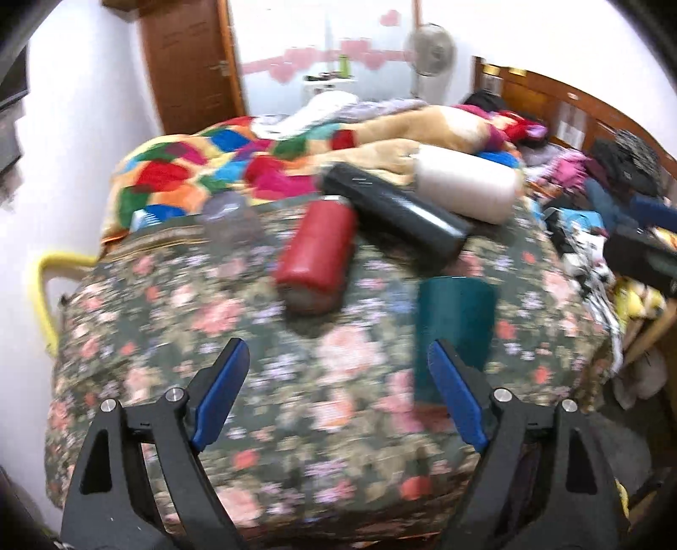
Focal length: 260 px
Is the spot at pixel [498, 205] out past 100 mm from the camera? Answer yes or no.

yes

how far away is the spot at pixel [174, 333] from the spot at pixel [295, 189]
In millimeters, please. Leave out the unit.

409

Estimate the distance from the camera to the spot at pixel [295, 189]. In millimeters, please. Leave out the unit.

550

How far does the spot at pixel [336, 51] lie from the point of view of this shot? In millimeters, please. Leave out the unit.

1463

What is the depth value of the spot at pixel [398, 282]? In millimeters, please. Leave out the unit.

256

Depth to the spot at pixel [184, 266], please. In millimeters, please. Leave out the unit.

303

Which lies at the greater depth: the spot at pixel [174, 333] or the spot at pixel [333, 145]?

spot at pixel [333, 145]

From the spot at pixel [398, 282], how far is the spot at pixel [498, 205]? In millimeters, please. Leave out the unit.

162

